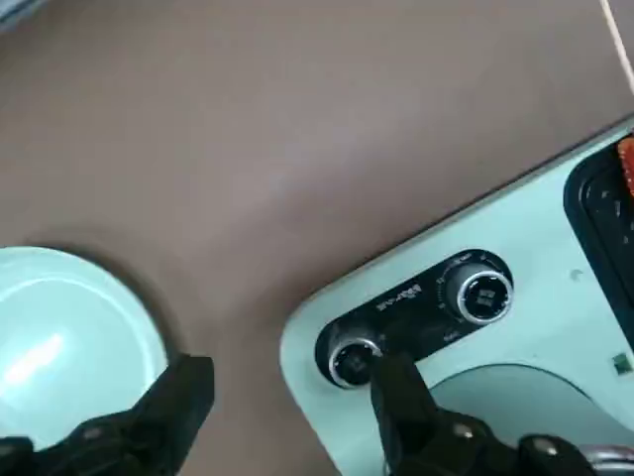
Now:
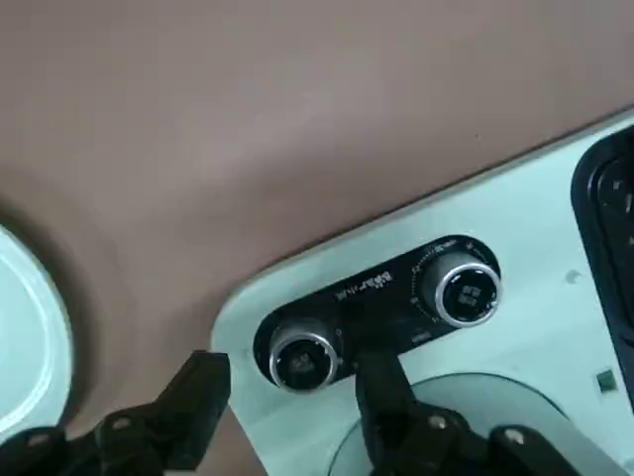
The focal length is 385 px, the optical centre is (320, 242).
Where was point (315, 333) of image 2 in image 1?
[364, 339]
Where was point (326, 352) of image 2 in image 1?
[374, 353]
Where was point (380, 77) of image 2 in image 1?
[396, 123]
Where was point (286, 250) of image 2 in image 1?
[330, 273]
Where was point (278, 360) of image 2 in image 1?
[336, 363]
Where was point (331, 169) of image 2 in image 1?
[362, 202]
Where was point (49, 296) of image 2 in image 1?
[144, 326]
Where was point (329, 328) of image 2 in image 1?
[375, 334]
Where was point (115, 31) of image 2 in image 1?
[181, 112]
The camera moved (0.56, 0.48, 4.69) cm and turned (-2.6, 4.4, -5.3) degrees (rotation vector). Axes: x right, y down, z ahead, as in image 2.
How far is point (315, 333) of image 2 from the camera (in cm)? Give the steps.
Same point in image 1: (364, 339)
Lens distortion: small
Without the rotation = (364, 339) rotated by (2.6, -4.4, 5.3) degrees = (326, 322)
Parallax in x = 326 - 315 = 11 px
Pixels from centre = 326 - 320 = 6 px
Depth = (focal length * move right - pixels from centre * move ahead) / parallax = (385 * 0.56 - 6 * 4.69) / 11 = (215.6 - 28.14) / 11 = 187.46 / 11 = 17.0 cm
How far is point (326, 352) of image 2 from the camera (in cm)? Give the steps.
Same point in image 1: (374, 353)
Lens distortion: small
Without the rotation = (374, 353) rotated by (2.6, -4.4, 5.3) degrees = (334, 337)
Parallax in y = 337 - 352 = -15 px
Pixels from centre = 337 - 242 = 95 px
Depth = (focal length * move down - pixels from centre * move ahead) / parallax = (385 * 0.48 - 95 * 4.69) / (-15) = (184.8 - 445.55) / (-15) = -260.75 / (-15) = 17.4 cm
